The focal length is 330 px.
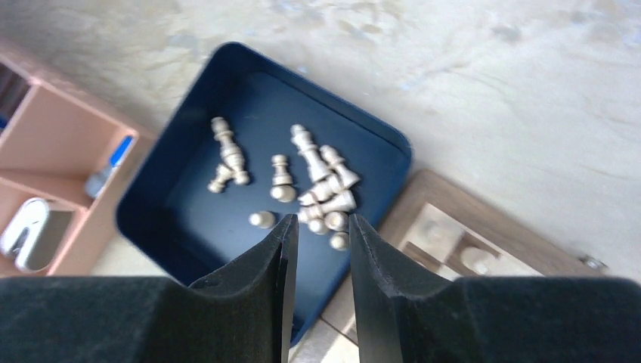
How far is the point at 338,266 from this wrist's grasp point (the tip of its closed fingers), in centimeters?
14.2

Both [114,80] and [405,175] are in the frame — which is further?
[114,80]

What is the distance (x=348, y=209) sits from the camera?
0.273 metres

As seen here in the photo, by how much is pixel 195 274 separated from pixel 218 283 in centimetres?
22.9

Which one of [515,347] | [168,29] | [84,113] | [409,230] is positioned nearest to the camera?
[515,347]

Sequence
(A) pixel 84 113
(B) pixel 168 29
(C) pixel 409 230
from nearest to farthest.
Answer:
(C) pixel 409 230 → (A) pixel 84 113 → (B) pixel 168 29

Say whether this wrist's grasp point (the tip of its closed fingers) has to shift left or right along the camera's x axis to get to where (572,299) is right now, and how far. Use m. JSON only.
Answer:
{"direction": "right", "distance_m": 0.026}

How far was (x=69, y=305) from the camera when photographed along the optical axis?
3.2 centimetres

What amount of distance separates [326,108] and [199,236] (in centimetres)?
16.8

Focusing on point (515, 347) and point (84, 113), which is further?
point (84, 113)

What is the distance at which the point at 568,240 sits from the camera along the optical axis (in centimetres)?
25.6

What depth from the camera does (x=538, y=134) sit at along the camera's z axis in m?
0.269

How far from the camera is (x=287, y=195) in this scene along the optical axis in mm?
286

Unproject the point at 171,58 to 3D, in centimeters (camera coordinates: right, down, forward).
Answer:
(-16.1, -13.4, 34.0)

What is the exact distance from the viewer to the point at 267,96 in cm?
31.2

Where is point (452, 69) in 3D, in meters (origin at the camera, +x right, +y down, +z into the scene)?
(0.111, -0.103, 0.287)

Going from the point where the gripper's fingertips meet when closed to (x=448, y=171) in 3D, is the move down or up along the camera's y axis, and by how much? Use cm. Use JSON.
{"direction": "up", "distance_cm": 2.8}

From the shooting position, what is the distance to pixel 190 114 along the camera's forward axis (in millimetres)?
281

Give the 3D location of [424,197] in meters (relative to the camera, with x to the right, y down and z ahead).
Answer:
(0.076, 0.008, 0.255)

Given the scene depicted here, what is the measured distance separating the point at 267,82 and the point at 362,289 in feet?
0.862

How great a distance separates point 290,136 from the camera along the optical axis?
0.996 feet

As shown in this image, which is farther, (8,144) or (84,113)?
(84,113)

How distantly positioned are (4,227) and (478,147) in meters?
0.423

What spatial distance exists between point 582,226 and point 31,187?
0.446 meters

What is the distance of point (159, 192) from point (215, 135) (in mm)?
73

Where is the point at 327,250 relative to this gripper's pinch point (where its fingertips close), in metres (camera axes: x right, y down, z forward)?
(0.002, 0.040, 0.135)

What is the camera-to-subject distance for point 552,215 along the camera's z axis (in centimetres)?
26.0
